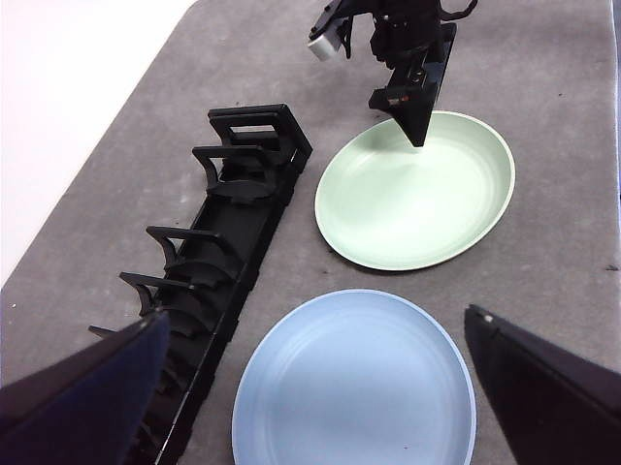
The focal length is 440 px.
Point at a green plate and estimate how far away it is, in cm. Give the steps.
Location: (400, 205)
Edge pixels: (315, 210), (514, 174)
Apparent span = √((514 − 315)² + (210 − 174)²) = 202 px
Physical span ≈ 19.8 cm
Distance from the camera = focal length × physical span ÷ apparent span = 440 × 19.8 ÷ 202 = 43.1 cm
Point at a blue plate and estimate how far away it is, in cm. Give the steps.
Location: (359, 380)
Edge pixels: (243, 377), (469, 377)
Apparent span = 469 − 243 = 226 px
Physical span ≈ 19.1 cm
Distance from the camera = focal length × physical span ÷ apparent span = 440 × 19.1 ÷ 226 = 37.2 cm
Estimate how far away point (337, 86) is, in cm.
61.0
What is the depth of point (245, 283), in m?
0.47
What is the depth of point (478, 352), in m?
0.12
